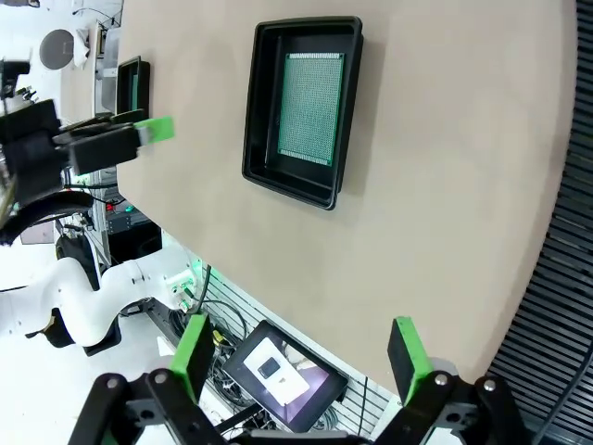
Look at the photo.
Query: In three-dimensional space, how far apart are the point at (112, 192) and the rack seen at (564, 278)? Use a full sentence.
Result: The distance separating the point at (112, 192) and the rack seen at (564, 278) is roughly 2.014m.
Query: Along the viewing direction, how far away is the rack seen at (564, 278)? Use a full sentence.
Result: The rack seen at (564, 278) sits 0.194m from the camera.
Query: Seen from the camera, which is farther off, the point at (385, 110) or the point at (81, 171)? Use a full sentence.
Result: Between the point at (81, 171) and the point at (385, 110), the one that lies farther from the camera is the point at (385, 110).
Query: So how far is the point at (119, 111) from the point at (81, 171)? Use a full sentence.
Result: From the point at (119, 111) to the point at (81, 171) it is 0.544m.
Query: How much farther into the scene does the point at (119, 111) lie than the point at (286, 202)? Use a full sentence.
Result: The point at (119, 111) sits deeper in the scene than the point at (286, 202), by 0.254m.
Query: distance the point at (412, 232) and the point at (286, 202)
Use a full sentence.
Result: distance from the point at (412, 232) to the point at (286, 202) is roughly 0.165m
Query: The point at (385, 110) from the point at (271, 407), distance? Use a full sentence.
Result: The direct distance between the point at (385, 110) and the point at (271, 407) works out to 0.571m.
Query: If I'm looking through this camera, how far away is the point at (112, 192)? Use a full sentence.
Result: Along the camera's viewing axis, the point at (112, 192) is 1.728m out.
